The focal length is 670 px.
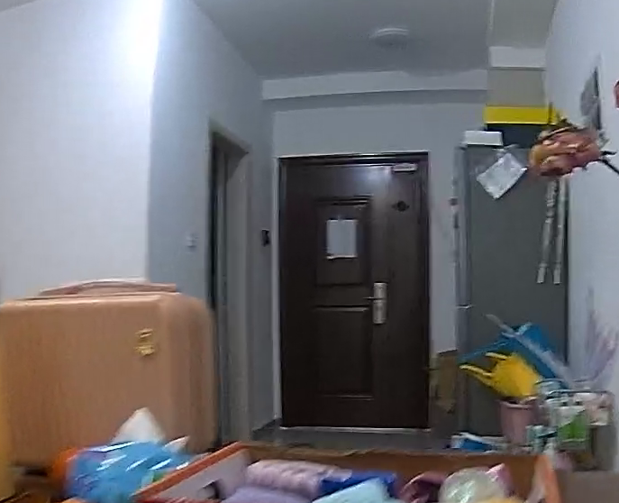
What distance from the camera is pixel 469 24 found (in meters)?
4.003

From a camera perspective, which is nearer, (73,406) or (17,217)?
(73,406)

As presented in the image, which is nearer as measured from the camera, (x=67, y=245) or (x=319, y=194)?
(x=67, y=245)

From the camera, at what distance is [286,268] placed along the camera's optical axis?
5313mm

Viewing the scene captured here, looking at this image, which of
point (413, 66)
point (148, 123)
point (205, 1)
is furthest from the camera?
point (413, 66)

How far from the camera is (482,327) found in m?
3.248

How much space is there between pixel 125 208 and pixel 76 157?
41.3cm

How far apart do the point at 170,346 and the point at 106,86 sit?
2.781 m

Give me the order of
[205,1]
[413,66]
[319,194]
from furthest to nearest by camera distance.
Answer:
[319,194]
[413,66]
[205,1]

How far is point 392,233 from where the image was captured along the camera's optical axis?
5.172 metres

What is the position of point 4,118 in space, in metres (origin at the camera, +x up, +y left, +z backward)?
(0.779, 1.657, -3.373)

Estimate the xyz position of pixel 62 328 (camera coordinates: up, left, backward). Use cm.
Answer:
(-9.1, 32.0, -82.5)

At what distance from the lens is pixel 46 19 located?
11.148 feet

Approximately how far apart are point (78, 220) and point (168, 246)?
48.8 centimetres

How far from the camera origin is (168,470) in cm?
67.0

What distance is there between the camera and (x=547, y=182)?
322.4 cm

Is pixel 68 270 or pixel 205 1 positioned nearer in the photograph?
pixel 68 270

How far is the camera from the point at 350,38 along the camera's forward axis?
14.240 ft

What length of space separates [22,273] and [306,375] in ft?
8.524

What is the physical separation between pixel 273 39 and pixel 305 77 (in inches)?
30.29

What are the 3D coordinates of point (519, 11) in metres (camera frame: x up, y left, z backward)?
(1.353, -1.108, -3.396)

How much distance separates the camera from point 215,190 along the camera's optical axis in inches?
172.50

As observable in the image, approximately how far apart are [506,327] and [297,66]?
2.691 m
